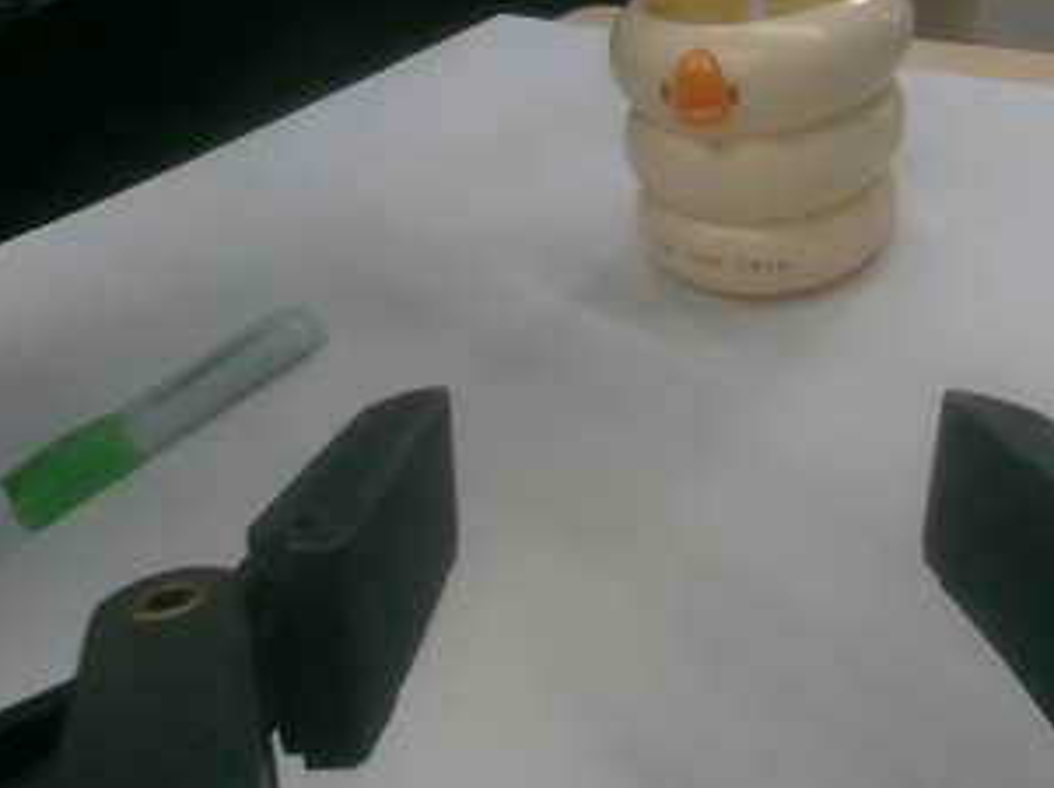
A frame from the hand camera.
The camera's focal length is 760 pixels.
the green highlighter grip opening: 2cm
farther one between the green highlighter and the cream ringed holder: the green highlighter
